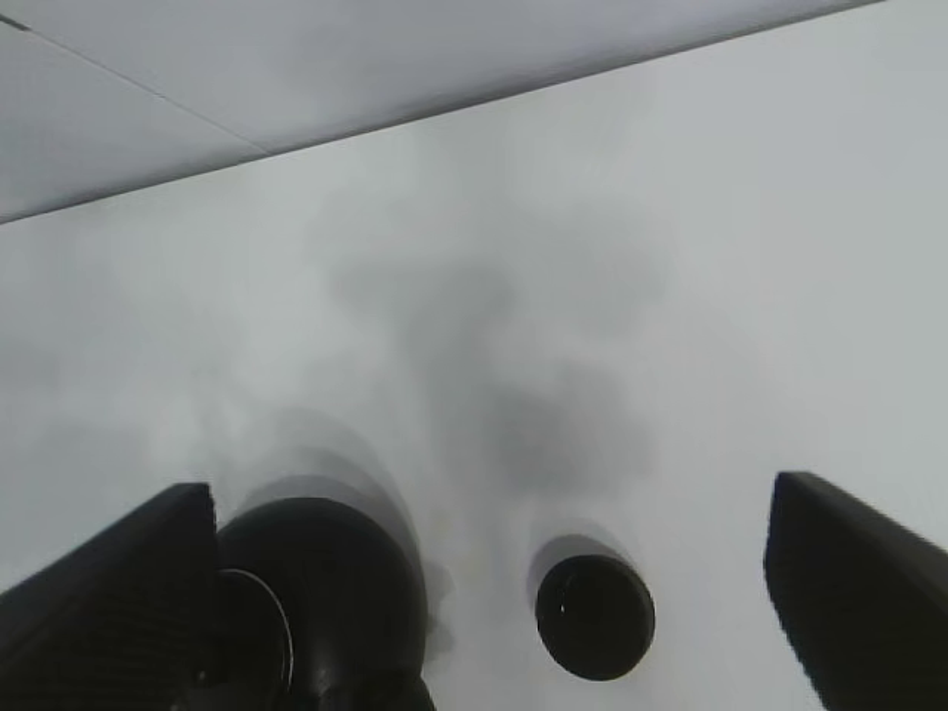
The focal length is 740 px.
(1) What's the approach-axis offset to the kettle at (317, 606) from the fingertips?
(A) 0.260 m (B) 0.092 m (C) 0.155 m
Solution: C
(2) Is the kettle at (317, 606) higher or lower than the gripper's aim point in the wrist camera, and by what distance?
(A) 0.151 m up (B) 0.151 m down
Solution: B
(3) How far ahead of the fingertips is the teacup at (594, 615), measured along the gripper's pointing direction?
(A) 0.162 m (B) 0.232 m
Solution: A
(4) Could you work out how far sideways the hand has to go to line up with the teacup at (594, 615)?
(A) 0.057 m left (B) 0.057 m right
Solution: B
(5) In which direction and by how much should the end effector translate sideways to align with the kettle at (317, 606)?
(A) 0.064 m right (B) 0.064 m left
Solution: B
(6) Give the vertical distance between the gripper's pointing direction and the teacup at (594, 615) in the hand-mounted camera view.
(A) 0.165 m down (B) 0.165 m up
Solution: A
